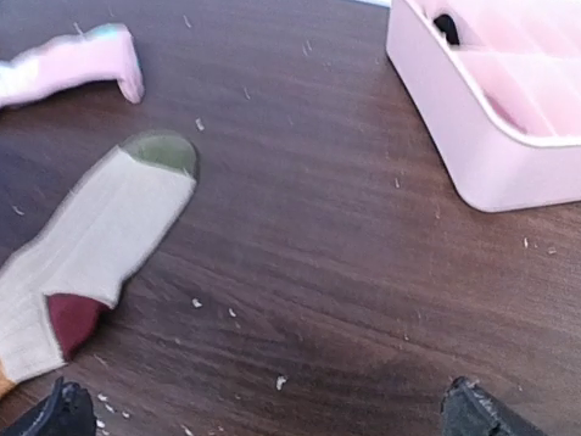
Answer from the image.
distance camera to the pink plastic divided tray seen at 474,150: 25.3 cm
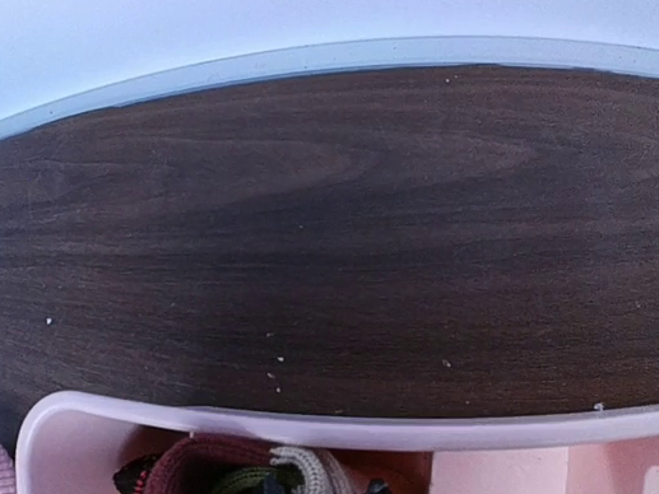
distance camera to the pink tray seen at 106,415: 9.8 cm
